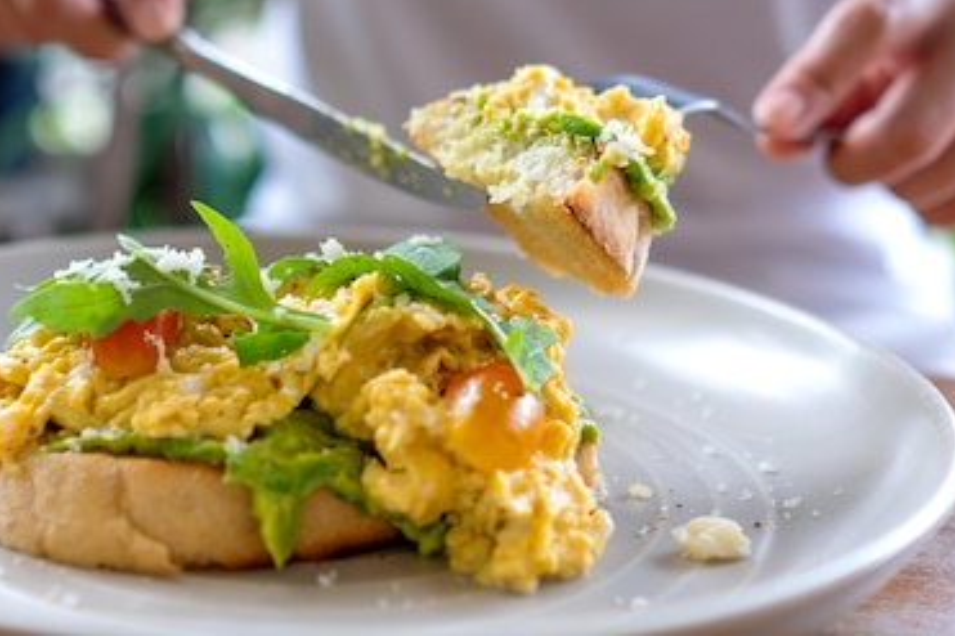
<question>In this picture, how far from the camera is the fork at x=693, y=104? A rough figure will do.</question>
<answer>0.59 m</answer>
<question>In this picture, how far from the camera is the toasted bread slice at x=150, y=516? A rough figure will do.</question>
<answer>0.48 m</answer>
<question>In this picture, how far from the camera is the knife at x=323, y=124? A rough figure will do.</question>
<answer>0.60 m</answer>
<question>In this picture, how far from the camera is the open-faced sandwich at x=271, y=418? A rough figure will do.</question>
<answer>0.49 m</answer>
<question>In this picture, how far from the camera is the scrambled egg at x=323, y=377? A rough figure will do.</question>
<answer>0.50 m</answer>
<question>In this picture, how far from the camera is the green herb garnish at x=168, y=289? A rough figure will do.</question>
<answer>0.51 m</answer>
